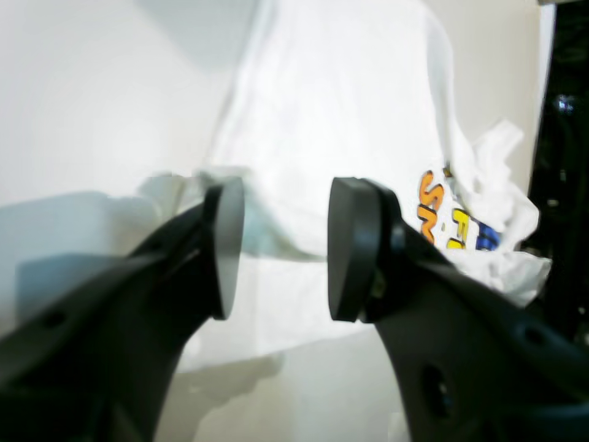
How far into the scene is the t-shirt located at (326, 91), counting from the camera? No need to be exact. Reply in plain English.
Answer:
Relative to the camera, the t-shirt located at (326, 91) sits at a depth of 24 centimeters.
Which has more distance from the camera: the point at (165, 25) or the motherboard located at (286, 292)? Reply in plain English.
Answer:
I don't see the motherboard anywhere in the frame.
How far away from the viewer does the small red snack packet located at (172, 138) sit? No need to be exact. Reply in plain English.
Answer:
There isn't a small red snack packet in this view.
